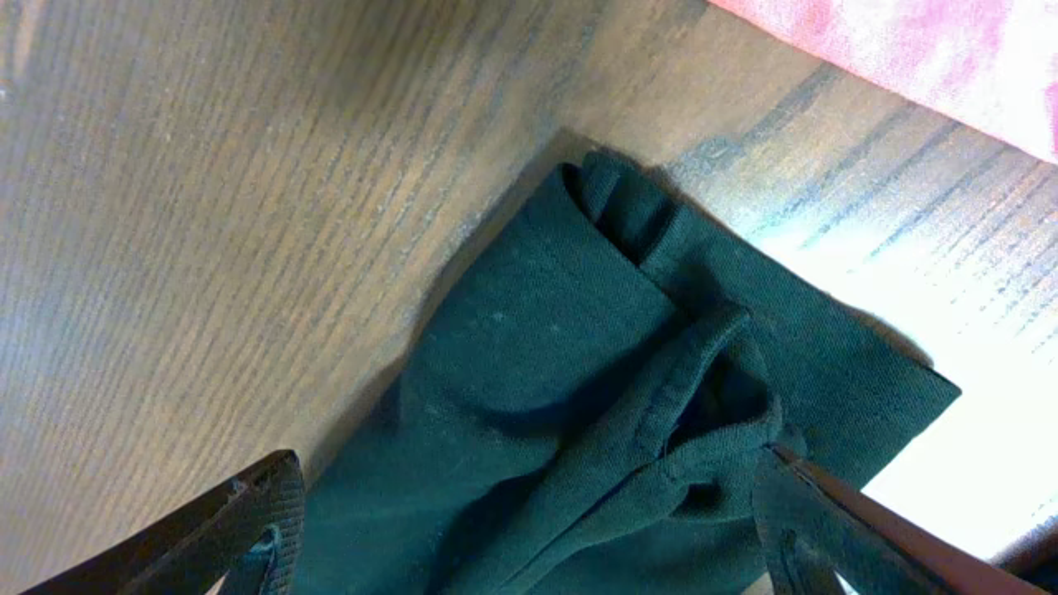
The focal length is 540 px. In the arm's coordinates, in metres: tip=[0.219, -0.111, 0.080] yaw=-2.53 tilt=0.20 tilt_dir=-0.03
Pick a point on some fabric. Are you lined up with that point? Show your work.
Fabric: pixel (630, 352)
Spot straight below the gripper: (562, 342)
Offset right in the picture ≈ 0.021 m
Offset up in the picture ≈ -0.004 m
Picture right, in the arm's axes = (cos(yaw), sin(yaw)) = (cos(-2.53), sin(-2.53)) = (-0.819, -0.574)
Picture up, in the arm's axes = (-sin(yaw), cos(yaw)) = (0.574, -0.819)
Move = offset right × picture right + offset up × picture up = 0.021 × (-0.819, -0.574) + (-0.004) × (0.574, -0.819) = (-0.019, -0.009) m
New position = tip + move = (0.219, -0.111) + (-0.019, -0.009) = (0.200, -0.120) m
Distance to move = √((-0.019)² + (-0.009)²) = 0.021 m
Lined up (within 0.02 m)? 0.021 ≥ 0.02, so no
